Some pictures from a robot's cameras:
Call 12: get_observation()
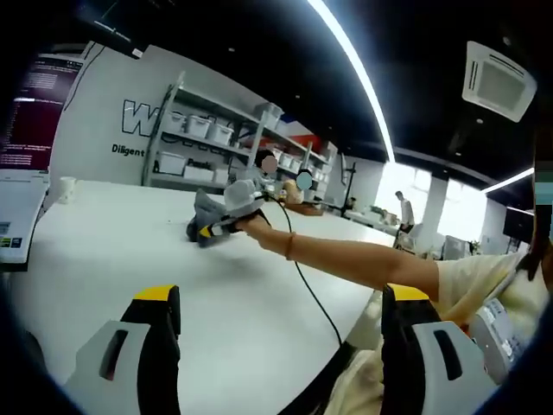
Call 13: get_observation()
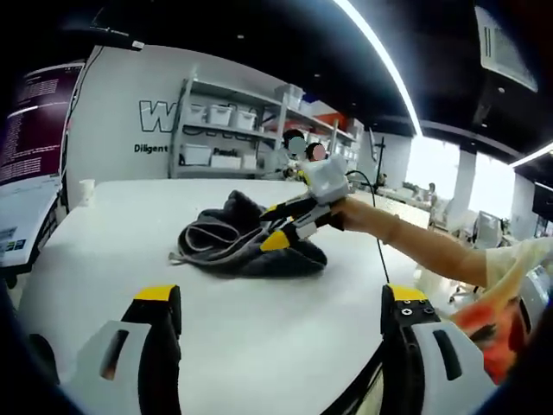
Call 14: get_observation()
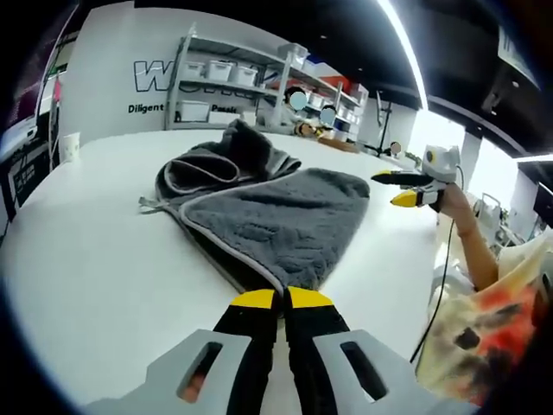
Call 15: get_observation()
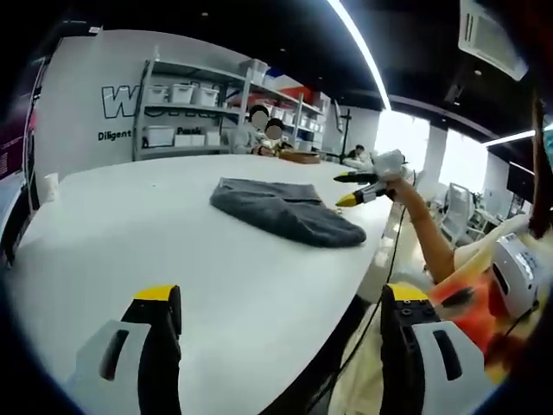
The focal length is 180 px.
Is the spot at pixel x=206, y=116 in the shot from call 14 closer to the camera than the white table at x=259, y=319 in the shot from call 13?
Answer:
No.
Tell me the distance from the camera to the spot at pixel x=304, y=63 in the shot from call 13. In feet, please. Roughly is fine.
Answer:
8 feet.
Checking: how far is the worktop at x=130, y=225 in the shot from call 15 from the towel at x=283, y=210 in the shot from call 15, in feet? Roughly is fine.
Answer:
1 foot.
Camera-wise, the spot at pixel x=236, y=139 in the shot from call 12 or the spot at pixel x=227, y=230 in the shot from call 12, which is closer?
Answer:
The spot at pixel x=227, y=230 in the shot from call 12.
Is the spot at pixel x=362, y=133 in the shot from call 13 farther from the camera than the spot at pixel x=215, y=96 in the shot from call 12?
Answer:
Yes.
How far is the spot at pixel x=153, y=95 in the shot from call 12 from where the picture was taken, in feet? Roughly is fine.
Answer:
6 feet.
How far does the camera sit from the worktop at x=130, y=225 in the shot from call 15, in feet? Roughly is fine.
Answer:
1 foot.
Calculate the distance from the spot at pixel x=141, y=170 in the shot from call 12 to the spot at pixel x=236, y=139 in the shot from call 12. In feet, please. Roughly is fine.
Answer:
6 feet.
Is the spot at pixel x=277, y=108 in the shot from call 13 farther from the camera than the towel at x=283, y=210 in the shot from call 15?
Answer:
Yes.
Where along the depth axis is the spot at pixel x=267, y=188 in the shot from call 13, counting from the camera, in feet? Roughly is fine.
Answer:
4 feet.
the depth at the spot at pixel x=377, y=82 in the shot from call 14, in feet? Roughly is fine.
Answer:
12 feet.
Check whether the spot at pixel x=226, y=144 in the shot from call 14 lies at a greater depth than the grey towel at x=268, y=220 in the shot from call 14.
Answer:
Yes.
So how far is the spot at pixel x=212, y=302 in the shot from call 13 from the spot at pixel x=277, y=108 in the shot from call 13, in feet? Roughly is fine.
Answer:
10 feet.
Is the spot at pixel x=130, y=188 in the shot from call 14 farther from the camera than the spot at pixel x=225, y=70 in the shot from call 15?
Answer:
No.
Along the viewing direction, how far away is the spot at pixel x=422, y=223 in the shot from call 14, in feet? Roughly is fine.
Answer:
1 foot.
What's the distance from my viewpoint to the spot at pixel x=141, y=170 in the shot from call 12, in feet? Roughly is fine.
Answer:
7 feet.
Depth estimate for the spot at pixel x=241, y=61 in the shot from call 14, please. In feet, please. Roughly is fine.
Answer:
7 feet.
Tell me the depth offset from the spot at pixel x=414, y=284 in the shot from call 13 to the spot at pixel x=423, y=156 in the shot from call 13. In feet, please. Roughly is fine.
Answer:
13 feet.
